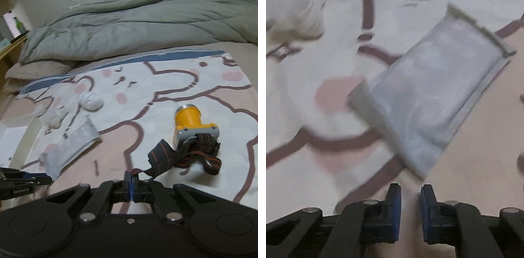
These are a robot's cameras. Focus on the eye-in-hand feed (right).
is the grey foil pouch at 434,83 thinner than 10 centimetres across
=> yes
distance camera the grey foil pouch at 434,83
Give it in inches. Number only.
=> 8.4
